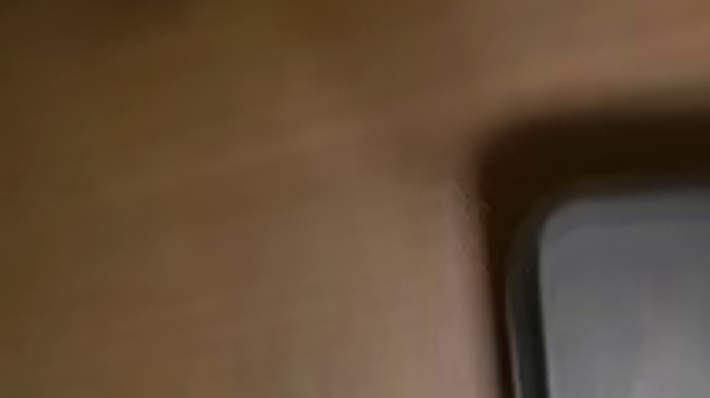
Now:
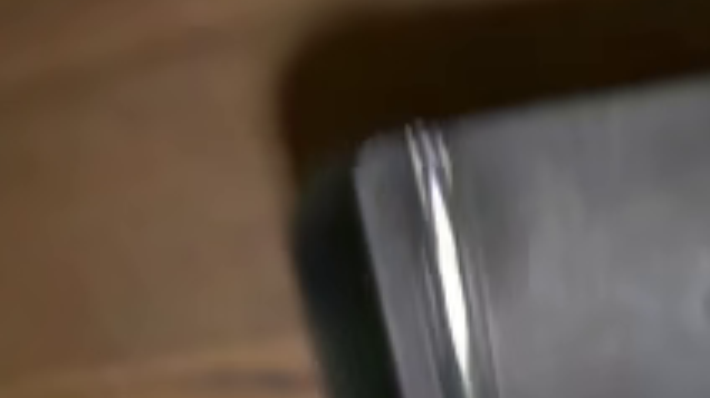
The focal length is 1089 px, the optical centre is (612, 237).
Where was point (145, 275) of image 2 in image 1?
[346, 322]
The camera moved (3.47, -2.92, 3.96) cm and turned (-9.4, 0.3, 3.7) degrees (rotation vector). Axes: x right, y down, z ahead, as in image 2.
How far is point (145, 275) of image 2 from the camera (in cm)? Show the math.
In image 1: (346, 322)
Lens distortion: small
With the camera's turn undone = (346, 322) rotated by (9.4, -0.3, -3.7) degrees = (340, 160)
Disparity in x = 340 - 145 = 195 px
Pixels from centre = 340 - 612 = -272 px
Depth = (focal length * move right - pixels from centre * move ahead) / disparity = (1089 * 3.47 - (-272) * 3.96) / 195 = (3778.83 - (-1077.12)) / 195 = 4855.95 / 195 = 24.9 cm
